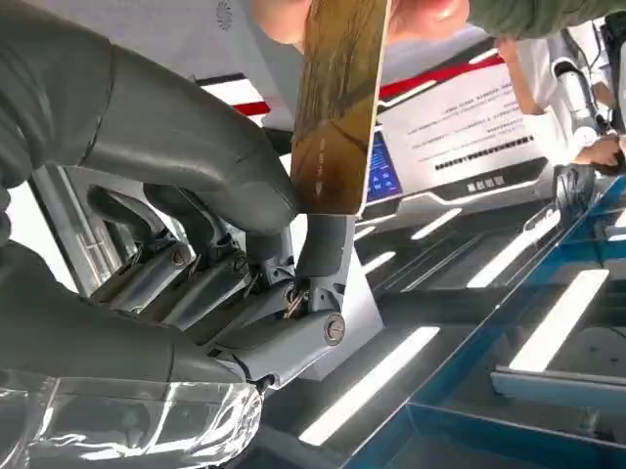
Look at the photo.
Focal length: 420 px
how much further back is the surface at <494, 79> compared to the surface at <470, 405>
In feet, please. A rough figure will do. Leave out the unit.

14

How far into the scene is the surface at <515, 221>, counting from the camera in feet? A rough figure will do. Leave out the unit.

23

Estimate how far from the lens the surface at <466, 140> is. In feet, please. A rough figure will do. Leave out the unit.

26

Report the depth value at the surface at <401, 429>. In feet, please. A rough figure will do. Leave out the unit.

8

